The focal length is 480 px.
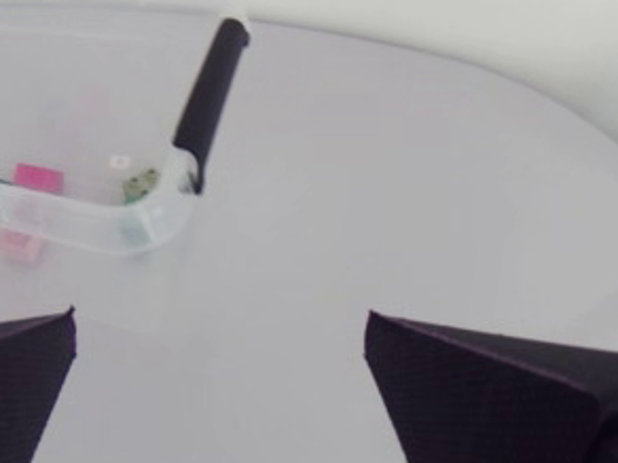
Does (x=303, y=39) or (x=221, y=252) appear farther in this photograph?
(x=303, y=39)

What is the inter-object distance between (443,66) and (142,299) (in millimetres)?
471

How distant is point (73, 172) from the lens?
0.39 metres

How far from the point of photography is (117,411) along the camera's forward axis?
0.945ft

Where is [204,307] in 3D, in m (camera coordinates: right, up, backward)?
(-0.076, -0.056, -0.344)

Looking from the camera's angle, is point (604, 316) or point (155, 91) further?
point (604, 316)

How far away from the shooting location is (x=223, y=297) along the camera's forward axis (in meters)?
0.35

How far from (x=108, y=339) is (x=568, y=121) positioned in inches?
23.97

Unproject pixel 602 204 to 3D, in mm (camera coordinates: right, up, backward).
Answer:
(355, 26, -501)

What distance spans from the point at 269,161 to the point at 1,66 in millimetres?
251

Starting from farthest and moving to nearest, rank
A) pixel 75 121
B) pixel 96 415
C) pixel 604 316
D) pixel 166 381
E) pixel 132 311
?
pixel 604 316 → pixel 75 121 → pixel 132 311 → pixel 166 381 → pixel 96 415

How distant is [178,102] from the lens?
34.0 centimetres

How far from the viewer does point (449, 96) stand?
0.55 m

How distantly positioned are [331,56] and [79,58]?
322mm

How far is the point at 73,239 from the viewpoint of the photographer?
6.77 inches

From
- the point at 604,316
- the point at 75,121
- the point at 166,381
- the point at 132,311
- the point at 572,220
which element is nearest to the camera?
the point at 166,381

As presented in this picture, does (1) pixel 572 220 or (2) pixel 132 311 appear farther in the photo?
(1) pixel 572 220

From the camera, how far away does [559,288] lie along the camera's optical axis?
419 mm

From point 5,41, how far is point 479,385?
1.245 ft

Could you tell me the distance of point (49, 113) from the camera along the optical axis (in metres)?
0.35

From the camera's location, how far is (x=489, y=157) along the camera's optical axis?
0.50 m

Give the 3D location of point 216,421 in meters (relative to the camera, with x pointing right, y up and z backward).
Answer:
(-0.057, -0.128, -0.300)

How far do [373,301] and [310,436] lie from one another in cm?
11.8
